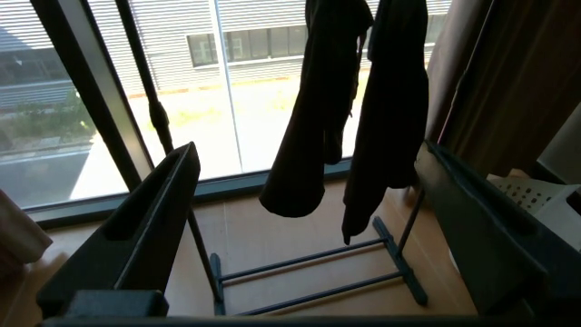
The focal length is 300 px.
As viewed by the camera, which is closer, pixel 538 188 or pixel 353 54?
pixel 353 54

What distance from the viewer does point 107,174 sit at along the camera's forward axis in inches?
57.94

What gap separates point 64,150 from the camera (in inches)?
52.93

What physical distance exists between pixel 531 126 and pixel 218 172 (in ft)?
4.882

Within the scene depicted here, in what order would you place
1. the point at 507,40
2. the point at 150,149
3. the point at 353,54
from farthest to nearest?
the point at 150,149 → the point at 507,40 → the point at 353,54

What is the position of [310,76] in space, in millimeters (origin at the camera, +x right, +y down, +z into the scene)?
(37, -146, 491)

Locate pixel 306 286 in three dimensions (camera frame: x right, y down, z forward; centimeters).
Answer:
(7.3, 50.6, 120.6)

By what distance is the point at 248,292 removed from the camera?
47.05 inches

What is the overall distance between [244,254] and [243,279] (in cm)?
12.0

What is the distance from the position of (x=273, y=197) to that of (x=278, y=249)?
720 millimetres

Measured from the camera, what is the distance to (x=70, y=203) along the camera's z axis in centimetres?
148.5

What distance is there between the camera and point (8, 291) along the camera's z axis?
121.6 cm

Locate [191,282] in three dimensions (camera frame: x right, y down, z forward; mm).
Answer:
(-421, 511, 1260)

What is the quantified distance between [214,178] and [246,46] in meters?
0.727

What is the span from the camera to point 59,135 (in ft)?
4.266

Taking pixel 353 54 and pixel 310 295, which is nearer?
pixel 353 54

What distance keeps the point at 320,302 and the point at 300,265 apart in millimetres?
182

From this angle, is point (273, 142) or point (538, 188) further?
point (273, 142)

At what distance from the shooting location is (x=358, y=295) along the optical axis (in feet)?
3.853

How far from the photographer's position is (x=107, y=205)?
1.469 metres

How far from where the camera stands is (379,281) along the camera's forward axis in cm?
121.9

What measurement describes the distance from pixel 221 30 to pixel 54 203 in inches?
48.85

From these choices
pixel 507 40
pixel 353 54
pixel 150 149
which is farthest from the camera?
pixel 150 149
